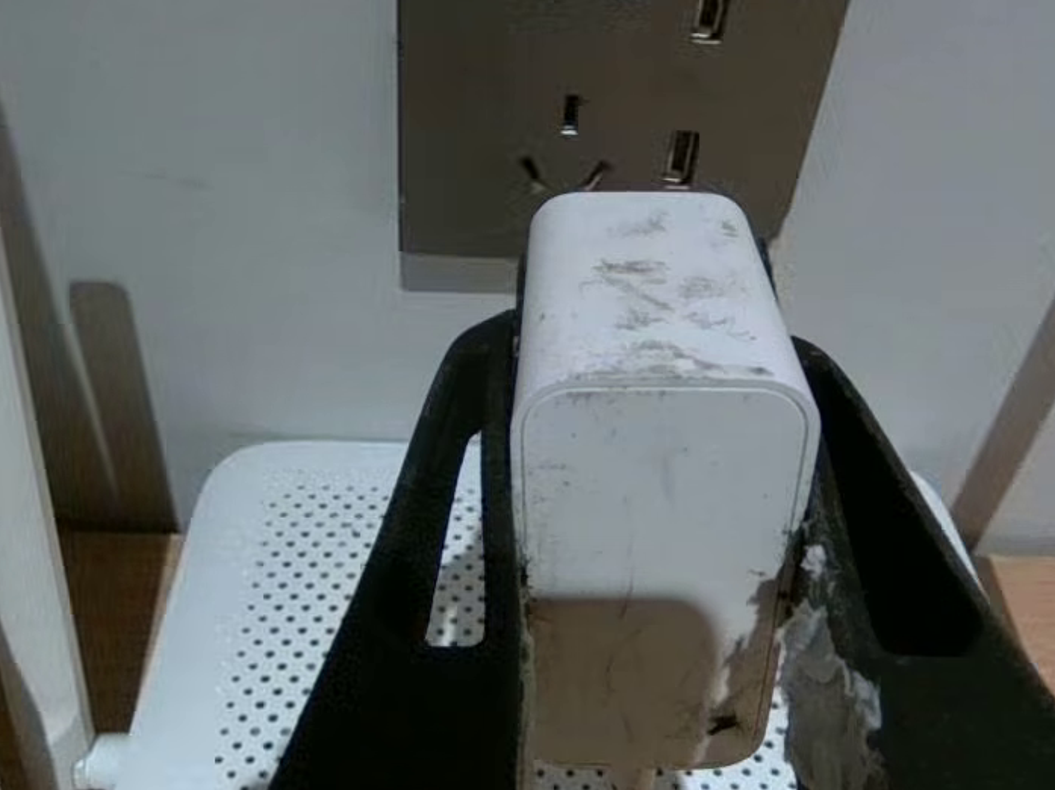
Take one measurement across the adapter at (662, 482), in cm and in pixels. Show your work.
Real span: about 3.0 cm
Opposite edges: (511, 471), (810, 494)
Span in pixels = sqrt((810 - 511)^2 + (494 - 471)^2) = 300 px
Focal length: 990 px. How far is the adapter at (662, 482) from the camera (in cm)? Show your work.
Distance = focal length * real span / span in pixels = 990 * 3.0 / 300 = 9.9 cm
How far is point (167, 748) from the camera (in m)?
0.20
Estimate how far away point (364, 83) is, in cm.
20.4
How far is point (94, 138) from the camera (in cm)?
21.1
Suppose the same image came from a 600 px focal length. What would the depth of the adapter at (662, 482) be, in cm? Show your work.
Distance = focal length * real span / span in pixels = 600 * 3.0 / 300 = 6.0 cm
